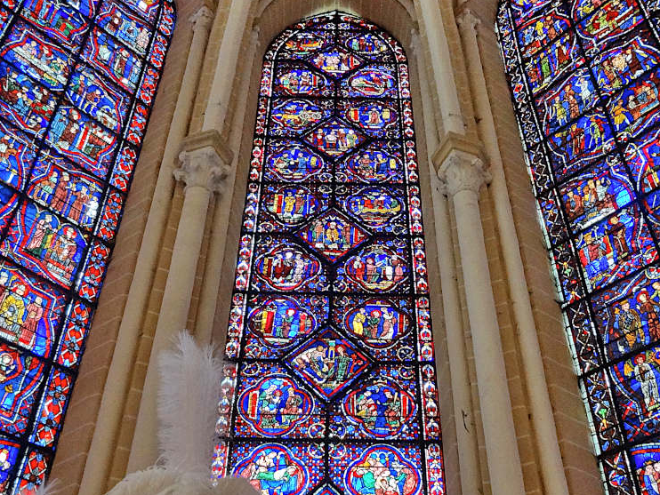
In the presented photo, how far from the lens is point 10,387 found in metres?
5.49

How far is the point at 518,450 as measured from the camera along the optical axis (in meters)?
5.06

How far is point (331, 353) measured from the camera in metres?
6.54

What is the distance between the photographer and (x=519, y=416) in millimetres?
5367

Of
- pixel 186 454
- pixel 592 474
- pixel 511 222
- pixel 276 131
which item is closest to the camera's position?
pixel 186 454

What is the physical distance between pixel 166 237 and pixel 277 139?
240 centimetres

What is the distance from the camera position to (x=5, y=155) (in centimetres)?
655

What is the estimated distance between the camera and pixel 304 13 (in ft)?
33.5

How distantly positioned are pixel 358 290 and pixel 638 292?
2.31m

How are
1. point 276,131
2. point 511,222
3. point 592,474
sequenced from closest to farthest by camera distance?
point 592,474, point 511,222, point 276,131

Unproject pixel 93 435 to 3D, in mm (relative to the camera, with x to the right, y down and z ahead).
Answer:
(-1499, 1193, 5193)

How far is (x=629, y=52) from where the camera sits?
296 inches

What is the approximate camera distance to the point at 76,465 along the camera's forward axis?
518cm

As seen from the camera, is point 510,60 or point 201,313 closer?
point 201,313

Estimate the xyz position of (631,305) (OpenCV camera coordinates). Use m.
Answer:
(2.22, 0.43, 5.91)

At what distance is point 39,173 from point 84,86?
4.41 ft

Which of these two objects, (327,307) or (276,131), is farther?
(276,131)

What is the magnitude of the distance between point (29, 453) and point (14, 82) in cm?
338

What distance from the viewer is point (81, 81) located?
7.70m

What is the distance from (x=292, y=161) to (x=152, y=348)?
3211 mm

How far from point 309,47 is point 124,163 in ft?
10.7

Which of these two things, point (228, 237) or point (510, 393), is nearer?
point (510, 393)

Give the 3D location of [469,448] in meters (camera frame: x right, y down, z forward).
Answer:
(0.92, 1.32, 5.33)
